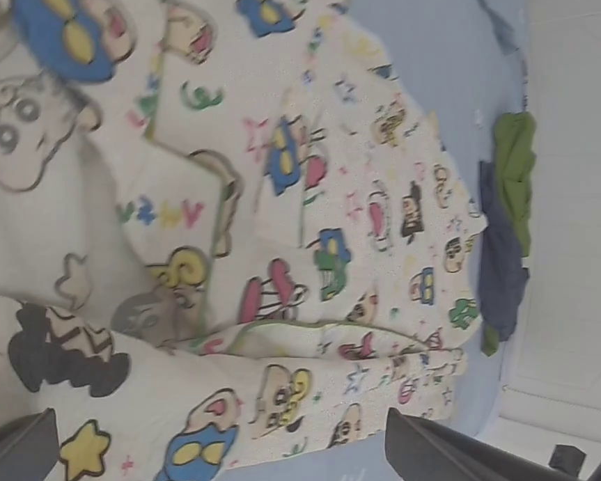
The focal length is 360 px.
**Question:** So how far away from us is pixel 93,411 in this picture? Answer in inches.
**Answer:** About 4.0 inches

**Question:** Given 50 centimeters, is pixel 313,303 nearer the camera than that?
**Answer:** Yes

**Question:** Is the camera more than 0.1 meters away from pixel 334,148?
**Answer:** Yes

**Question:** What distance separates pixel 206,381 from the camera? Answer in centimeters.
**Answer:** About 14.2 centimeters

